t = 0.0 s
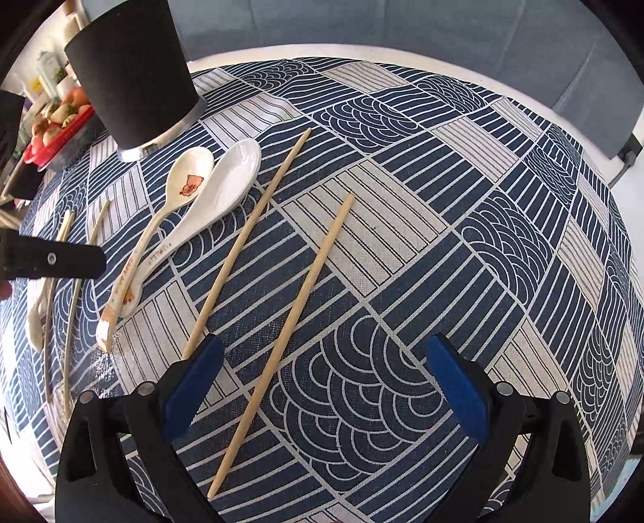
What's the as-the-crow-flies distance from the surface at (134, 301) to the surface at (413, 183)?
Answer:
19.5 cm
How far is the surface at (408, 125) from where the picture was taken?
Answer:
17.8 cm
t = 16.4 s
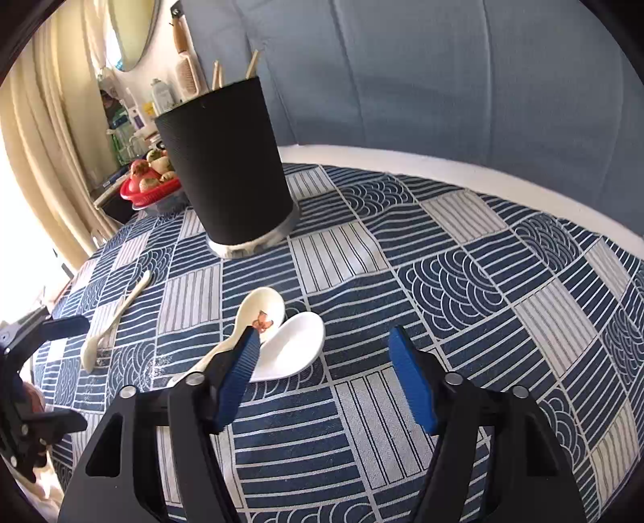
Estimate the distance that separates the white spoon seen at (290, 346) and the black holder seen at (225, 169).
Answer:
14.9 cm
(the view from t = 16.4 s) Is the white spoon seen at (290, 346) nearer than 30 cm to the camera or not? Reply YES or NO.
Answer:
YES
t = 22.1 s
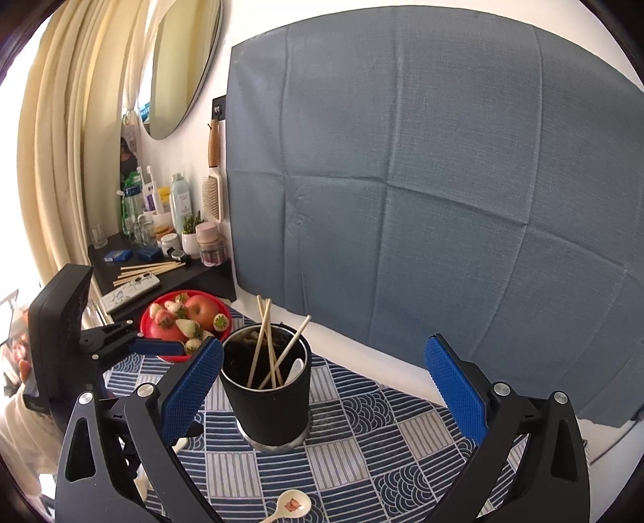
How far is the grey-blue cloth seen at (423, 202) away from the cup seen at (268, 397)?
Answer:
30.1 cm
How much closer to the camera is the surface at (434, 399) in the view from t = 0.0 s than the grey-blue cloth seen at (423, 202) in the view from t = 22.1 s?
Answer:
20.8 cm
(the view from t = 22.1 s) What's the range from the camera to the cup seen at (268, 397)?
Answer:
21.1 cm
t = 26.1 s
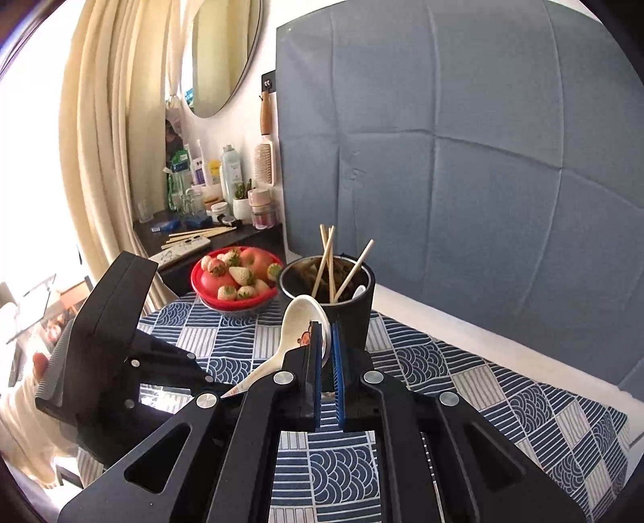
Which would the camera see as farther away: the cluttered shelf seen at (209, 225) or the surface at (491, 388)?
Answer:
the cluttered shelf seen at (209, 225)
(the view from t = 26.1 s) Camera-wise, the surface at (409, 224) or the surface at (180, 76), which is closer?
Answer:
the surface at (409, 224)
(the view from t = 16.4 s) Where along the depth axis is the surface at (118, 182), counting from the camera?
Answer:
40.3 cm
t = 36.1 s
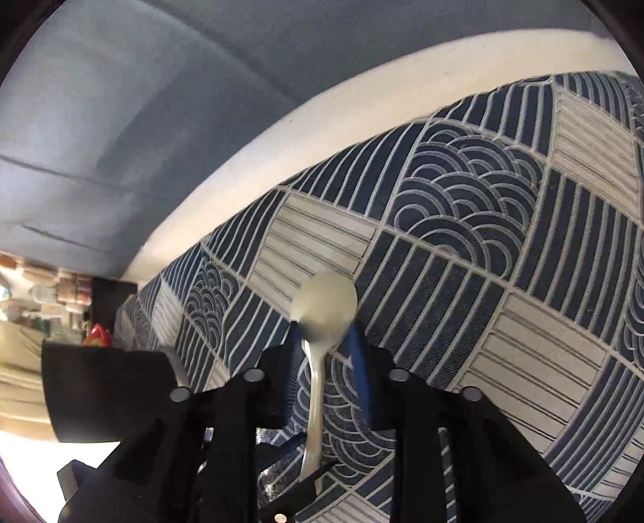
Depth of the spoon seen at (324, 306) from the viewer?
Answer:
12.6 cm
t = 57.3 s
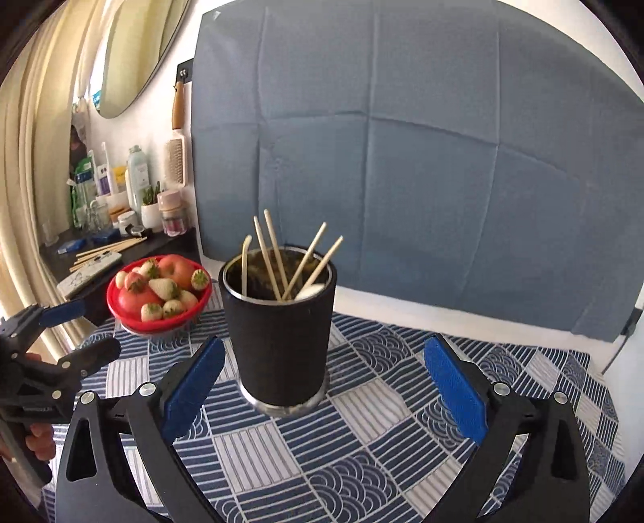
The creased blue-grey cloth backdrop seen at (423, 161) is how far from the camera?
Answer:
32.4 cm
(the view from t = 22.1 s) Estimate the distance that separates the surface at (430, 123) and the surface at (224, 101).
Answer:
44.7 cm
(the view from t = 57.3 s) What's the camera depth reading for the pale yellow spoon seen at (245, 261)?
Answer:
23.6 cm
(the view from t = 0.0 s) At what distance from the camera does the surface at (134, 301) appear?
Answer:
11.9 cm
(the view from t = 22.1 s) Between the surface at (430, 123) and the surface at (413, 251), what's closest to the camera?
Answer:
the surface at (430, 123)
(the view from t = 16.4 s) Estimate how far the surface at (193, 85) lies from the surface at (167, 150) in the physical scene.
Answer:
44.5 cm
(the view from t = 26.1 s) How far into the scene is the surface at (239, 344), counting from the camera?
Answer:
38.0 cm
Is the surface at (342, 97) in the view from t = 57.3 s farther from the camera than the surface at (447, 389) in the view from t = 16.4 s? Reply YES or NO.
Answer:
YES
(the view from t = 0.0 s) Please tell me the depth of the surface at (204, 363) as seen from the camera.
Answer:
8.8 cm
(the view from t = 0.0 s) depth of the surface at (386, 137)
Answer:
17.1 cm
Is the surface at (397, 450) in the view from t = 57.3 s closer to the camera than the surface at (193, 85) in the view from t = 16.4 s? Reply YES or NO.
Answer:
YES
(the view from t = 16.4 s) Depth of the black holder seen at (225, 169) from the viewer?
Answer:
18.6 cm
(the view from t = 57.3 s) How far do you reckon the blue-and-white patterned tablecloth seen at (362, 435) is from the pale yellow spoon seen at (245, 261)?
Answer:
22.8 cm
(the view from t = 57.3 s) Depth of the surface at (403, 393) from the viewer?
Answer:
27.7 cm
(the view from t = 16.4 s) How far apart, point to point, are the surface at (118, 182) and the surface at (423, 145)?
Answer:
62.7 cm
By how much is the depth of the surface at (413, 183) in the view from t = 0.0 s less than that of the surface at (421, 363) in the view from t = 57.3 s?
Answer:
17.1 cm
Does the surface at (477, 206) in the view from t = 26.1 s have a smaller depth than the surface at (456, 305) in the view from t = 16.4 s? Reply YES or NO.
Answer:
NO
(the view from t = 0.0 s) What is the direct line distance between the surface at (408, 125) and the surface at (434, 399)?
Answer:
20.3 cm
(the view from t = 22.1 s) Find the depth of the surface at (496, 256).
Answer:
27.3 cm
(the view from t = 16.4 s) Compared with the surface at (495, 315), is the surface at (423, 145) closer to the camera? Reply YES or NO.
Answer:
NO
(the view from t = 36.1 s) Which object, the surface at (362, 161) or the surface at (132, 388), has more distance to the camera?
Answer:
the surface at (132, 388)
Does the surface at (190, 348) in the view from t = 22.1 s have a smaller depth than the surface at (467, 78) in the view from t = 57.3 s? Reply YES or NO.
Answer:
NO
